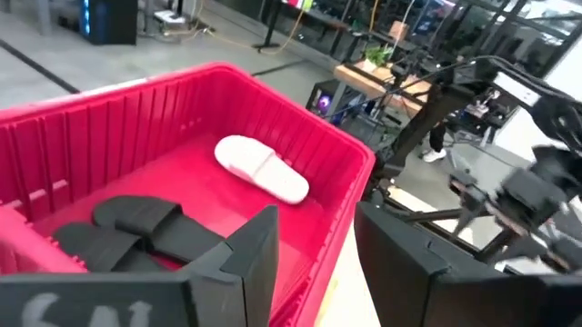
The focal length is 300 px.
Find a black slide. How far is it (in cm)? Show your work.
Pixel: (148, 217)
Edges: (147, 249), (170, 201)
Size in pixels = sqrt((170 - 147)^2 + (249 - 201)^2) = 53 px
True size ≈ 8.7 cm
Distance from the camera = focal length * true size / size in pixels = 300 * 8.7 / 53 = 49.2 cm
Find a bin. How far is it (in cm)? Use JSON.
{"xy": [95, 145], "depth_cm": 48.9}
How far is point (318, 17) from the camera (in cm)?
474.3
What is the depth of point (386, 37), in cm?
350.7
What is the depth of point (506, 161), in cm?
424.4
